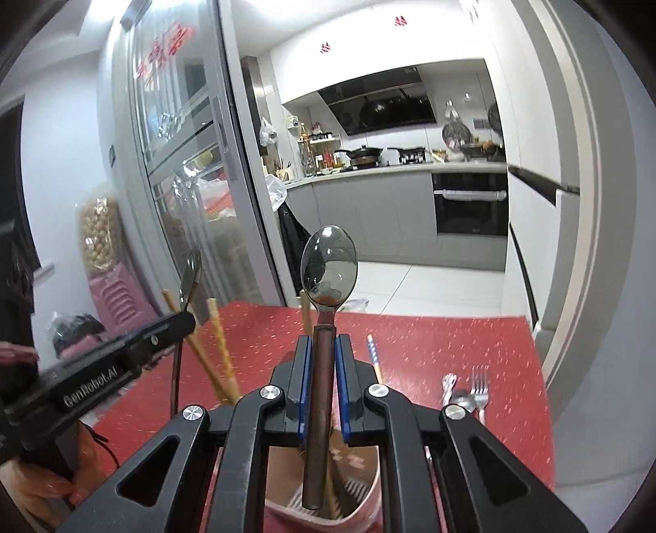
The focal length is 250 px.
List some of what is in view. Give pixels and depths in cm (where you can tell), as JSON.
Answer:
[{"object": "pink utensil holder", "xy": [361, 492]}, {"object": "fork", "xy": [480, 390], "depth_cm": 27.6}, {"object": "blue-and-white striped chopstick", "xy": [374, 355], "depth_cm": 40.6}]

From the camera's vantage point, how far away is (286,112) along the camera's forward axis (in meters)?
2.039

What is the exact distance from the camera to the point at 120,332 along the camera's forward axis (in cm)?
108.8

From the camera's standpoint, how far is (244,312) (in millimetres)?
651

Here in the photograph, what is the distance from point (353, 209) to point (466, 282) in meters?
1.057

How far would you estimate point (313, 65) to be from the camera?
1.613m

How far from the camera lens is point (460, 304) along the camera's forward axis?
135.6 centimetres

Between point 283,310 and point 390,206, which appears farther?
point 390,206

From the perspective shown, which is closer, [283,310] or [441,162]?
[283,310]

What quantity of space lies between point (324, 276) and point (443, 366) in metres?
0.312

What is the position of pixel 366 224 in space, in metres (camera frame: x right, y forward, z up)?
(0.368, 2.008, 0.456)

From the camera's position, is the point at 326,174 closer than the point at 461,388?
No

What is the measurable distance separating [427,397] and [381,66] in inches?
82.43

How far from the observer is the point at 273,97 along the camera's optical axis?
6.543 feet

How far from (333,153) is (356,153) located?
1.494 ft

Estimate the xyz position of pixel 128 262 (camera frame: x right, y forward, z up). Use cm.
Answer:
(-110.9, 114.0, 10.0)

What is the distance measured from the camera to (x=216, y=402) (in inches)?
14.59

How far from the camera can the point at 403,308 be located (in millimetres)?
1460
